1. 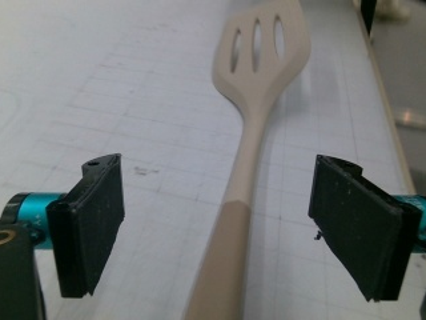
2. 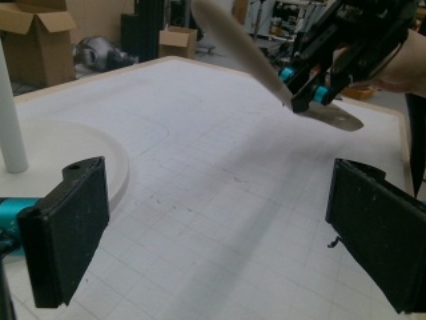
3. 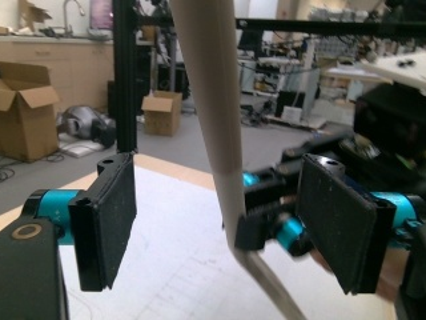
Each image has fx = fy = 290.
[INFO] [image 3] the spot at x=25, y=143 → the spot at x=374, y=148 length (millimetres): 2253
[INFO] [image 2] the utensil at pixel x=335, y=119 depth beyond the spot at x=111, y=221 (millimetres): 115
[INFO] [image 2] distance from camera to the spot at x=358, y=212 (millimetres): 87
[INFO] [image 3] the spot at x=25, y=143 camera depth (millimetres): 1933
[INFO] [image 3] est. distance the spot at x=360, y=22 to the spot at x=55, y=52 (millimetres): 2628
